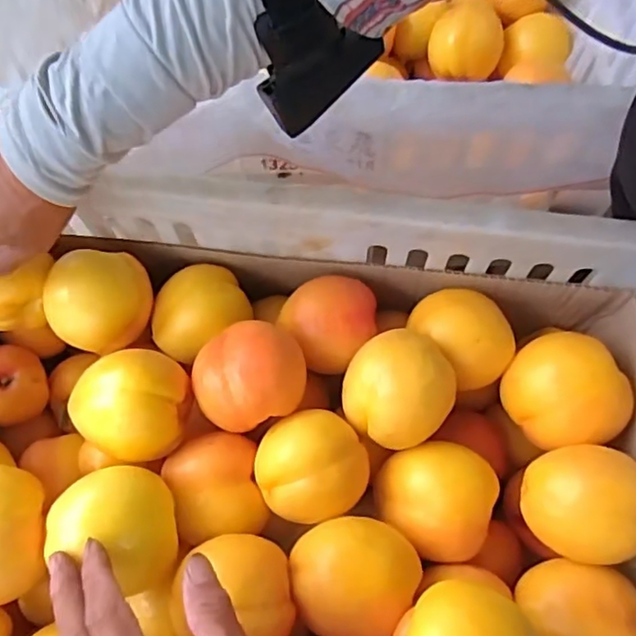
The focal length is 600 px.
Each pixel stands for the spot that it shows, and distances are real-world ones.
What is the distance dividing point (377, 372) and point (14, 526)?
0.730 feet

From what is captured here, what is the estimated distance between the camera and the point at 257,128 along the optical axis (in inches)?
15.83

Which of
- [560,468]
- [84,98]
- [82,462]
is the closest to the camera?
[84,98]

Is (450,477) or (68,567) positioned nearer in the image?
(68,567)

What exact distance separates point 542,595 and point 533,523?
40mm

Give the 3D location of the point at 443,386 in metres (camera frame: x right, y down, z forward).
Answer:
(0.075, 0.041, 0.362)

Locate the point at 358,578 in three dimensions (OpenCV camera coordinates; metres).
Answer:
(0.021, 0.139, 0.316)

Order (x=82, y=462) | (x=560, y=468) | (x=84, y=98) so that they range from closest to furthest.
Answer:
(x=84, y=98) < (x=560, y=468) < (x=82, y=462)

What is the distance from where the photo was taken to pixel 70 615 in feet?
0.900

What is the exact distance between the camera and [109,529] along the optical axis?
31.5 cm

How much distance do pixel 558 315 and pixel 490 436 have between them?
10.0cm

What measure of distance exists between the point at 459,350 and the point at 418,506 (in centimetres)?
10.0

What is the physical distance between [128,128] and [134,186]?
73mm

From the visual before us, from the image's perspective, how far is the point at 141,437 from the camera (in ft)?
1.136

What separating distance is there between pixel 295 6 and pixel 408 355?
0.192 m

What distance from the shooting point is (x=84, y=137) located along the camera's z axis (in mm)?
296

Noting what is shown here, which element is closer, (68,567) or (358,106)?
(68,567)

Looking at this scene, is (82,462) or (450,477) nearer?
(450,477)

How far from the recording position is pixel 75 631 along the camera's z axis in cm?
26.9

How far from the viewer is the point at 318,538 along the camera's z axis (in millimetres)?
339

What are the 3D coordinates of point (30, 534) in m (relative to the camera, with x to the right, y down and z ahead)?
(-0.162, 0.122, 0.328)

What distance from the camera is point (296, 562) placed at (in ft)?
1.095

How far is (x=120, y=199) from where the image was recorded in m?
0.378
